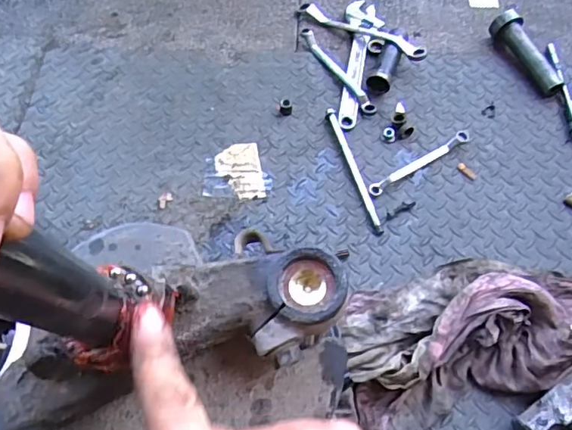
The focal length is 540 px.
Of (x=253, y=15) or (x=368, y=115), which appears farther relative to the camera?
(x=253, y=15)

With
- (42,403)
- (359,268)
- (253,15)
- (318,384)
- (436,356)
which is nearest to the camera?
(42,403)

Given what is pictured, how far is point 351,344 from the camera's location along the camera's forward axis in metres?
0.668

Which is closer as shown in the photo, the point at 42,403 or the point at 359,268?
the point at 42,403

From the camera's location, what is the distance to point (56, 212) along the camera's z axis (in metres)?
0.796

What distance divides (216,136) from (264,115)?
86 mm

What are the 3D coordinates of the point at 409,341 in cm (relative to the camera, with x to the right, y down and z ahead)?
(15.5, 15.8, 68.1)

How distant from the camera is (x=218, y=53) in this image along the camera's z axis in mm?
928

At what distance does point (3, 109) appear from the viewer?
2.875 ft

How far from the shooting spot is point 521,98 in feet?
2.908

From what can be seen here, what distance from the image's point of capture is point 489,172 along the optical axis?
828mm

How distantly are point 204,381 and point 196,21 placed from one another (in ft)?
2.628

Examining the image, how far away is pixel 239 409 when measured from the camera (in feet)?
0.943

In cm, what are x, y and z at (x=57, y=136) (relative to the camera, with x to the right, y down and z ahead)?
(-35.8, -12.3, 85.2)

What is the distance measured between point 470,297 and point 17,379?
0.555 meters

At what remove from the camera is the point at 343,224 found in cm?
78.8

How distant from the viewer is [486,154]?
843 millimetres

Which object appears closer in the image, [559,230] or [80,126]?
[559,230]

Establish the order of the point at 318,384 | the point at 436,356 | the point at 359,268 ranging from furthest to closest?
the point at 359,268, the point at 436,356, the point at 318,384

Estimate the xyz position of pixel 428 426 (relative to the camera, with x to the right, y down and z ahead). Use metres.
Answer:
(0.170, 0.251, 0.648)

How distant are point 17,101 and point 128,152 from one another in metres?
0.215

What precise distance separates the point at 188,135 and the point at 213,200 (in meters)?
0.125

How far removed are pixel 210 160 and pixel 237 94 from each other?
12.9 cm
